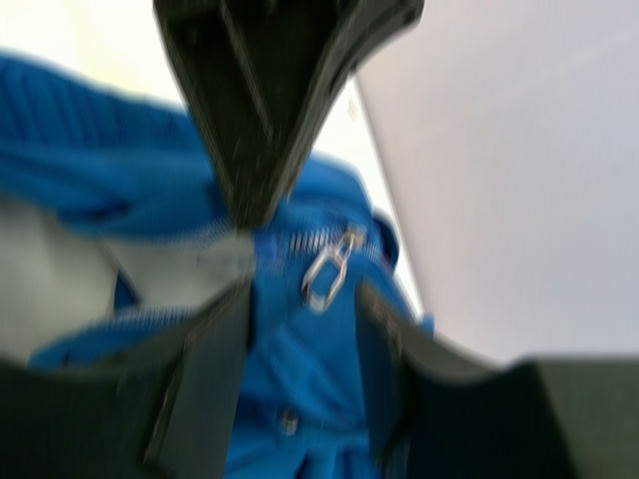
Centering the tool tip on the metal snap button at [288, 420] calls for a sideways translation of 0.014 m left.
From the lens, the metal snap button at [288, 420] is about 0.252 m away.
